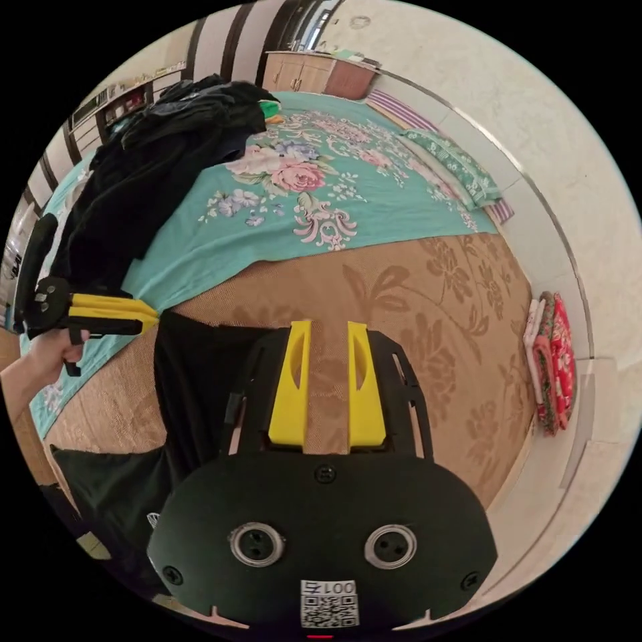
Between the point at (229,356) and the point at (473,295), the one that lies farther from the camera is the point at (473,295).
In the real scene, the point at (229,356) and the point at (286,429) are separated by 18.1 centimeters, point to point.
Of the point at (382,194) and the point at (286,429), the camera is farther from the point at (382,194).
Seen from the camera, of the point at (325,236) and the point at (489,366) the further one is the point at (489,366).
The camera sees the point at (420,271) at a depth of 33.3 centimeters.
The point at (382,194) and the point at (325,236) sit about 22.1 centimeters from each other.
